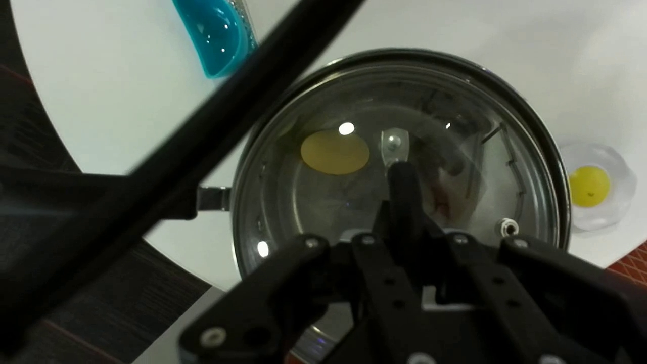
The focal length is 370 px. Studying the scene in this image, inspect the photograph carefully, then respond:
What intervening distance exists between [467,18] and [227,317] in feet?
0.91

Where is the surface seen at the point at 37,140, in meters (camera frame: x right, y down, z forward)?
(-0.834, -0.122, 1.073)

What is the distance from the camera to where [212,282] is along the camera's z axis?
0.31m

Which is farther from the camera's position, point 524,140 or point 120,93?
point 120,93

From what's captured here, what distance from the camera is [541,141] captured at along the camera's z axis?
0.644ft

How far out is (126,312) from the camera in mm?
1117

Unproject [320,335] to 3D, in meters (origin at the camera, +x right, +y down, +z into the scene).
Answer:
(-0.003, 0.080, 0.193)

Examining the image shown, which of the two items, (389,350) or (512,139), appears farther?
(512,139)

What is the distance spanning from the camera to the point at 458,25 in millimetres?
279

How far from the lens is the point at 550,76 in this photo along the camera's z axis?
10.94 inches

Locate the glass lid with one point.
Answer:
(333, 212)

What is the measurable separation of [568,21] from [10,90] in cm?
134.9

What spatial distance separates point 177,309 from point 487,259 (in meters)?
1.17

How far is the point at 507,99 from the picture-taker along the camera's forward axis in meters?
0.19

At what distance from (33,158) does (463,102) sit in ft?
4.20

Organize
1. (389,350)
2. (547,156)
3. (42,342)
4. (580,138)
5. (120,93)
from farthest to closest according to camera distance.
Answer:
(42,342) > (120,93) > (580,138) > (547,156) > (389,350)

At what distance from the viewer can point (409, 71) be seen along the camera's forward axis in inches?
7.71

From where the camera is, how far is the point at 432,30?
0.922ft
